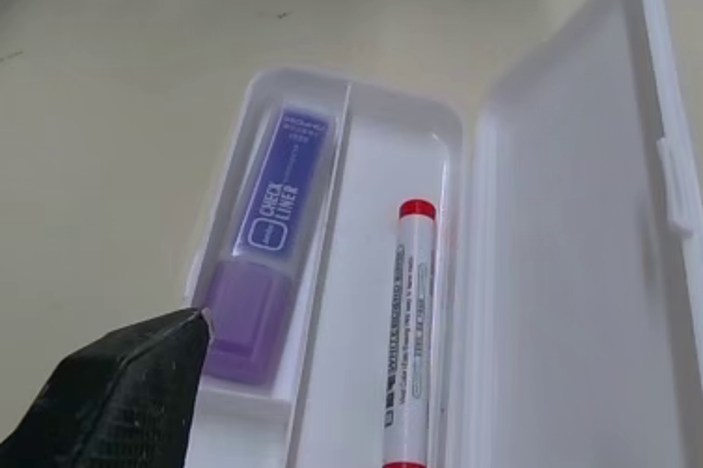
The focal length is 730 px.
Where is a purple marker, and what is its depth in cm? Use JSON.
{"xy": [256, 276], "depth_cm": 22.9}
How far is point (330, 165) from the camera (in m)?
0.269
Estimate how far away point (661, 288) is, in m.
0.170
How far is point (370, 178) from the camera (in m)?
0.277
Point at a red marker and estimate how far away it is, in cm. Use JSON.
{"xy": [405, 463], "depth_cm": 21.3}
